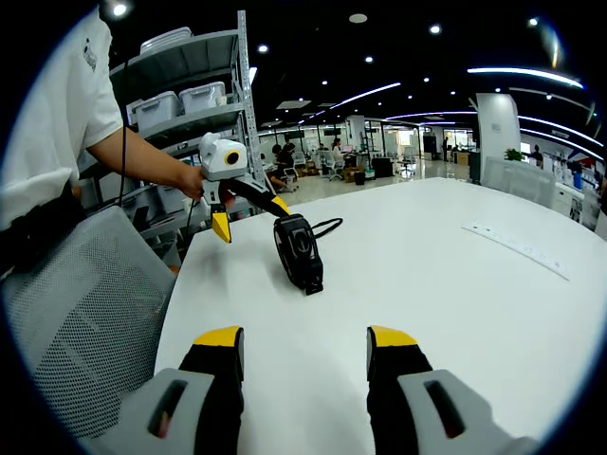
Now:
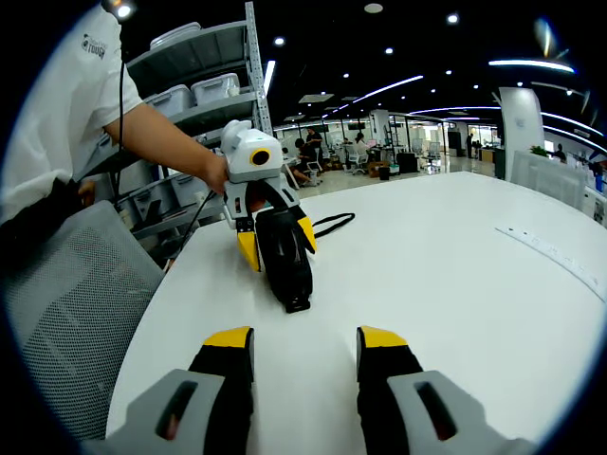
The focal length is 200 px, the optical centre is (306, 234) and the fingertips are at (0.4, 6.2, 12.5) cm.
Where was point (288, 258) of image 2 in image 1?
[306, 254]
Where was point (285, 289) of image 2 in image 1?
[303, 279]
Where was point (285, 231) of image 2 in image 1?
[304, 233]
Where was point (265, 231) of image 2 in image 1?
[284, 233]
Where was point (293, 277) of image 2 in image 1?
[309, 268]
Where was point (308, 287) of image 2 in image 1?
[320, 276]
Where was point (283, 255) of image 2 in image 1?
[304, 251]
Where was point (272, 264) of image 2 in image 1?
[293, 260]
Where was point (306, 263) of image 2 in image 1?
[318, 257]
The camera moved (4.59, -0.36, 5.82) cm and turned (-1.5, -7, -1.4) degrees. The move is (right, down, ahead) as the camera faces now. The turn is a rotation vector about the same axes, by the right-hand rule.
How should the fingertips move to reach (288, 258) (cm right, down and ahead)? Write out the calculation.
Match in image 1: (306, 254)
Lens distortion: small
Corrected for the turn = (306, 254) rotated by (1.5, 7, 1.4) degrees = (330, 249)
Shift in x = 330 - 288 = 42 px
Pixels from centre = 330 - 306 = 24 px
Depth = (focal length * move right - pixels from centre * move ahead) / shift = (200 * 4.59 - 24 * 5.82) / 42 = (918 - 139.68) / 42 = 778.32 / 42 = 18.5 cm
Right of the camera = (x - centre x) * depth / focal length = (288 - 306) * 18.5 / 200 = -1.7 cm
Down from the camera = (y - centre y) * depth / focal length = (258 - 234) * 18.5 / 200 = 2.2 cm
Offset = (right, down, depth) - fingertips = (-1.7, 2.2, 18.5) - (0.4, 6.2, 12.5) = (-2.1, -4.0, 6.0) cm
Would closing now pinch that exact spot? no
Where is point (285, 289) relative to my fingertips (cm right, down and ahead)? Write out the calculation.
Match in image 1: (303, 279)
Lens distortion: small
Corrected for the turn = (303, 279) rotated by (1.5, 7, 1.4) degrees = (326, 274)
Shift in x = 326 - 285 = 41 px
Pixels from centre = 326 - 306 = 20 px
Depth = (focal length * move right - pixels from centre * move ahead) / shift = (200 * 4.59 - 20 * 5.82) / 41 = (918 - 116.4) / 41 = 801.6 / 41 = 19.6 cm
Right of the camera: about -2.2 cm
Down from the camera: about 5.6 cm
Offset = (right, down, depth) - fingertips = (-2.2, 5.6, 19.6) - (0.4, 6.2, 12.5) = (-2.6, -0.6, 7.1) cm
Would closing now pinch that exact spot? no
